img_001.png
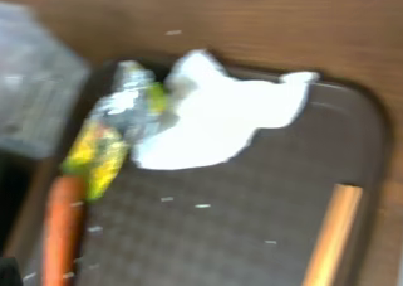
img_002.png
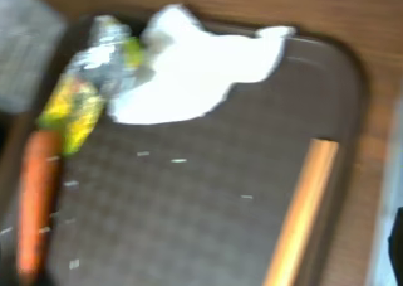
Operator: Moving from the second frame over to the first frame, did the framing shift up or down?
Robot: up
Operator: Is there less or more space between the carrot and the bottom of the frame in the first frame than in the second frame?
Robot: less
